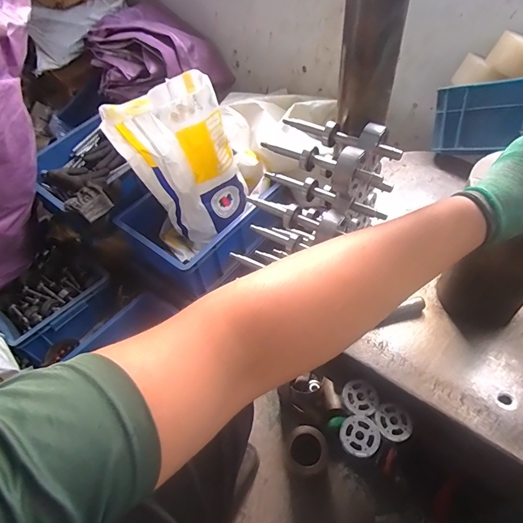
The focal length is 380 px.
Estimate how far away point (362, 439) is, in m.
0.516
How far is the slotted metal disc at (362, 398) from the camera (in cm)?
54.5
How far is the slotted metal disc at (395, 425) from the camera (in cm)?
53.0
